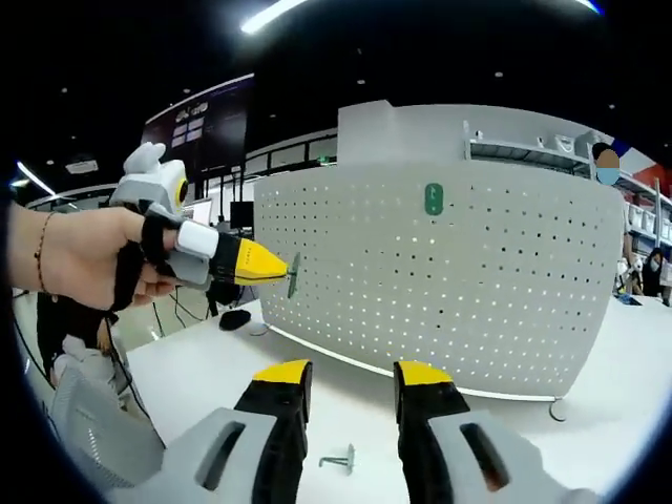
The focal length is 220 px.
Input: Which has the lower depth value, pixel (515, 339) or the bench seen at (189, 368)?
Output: pixel (515, 339)
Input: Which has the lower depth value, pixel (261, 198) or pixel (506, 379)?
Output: pixel (506, 379)
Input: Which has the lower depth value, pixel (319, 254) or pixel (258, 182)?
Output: pixel (319, 254)
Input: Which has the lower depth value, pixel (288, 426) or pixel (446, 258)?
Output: pixel (288, 426)
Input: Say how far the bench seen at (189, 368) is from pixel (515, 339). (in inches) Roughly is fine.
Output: 23 inches
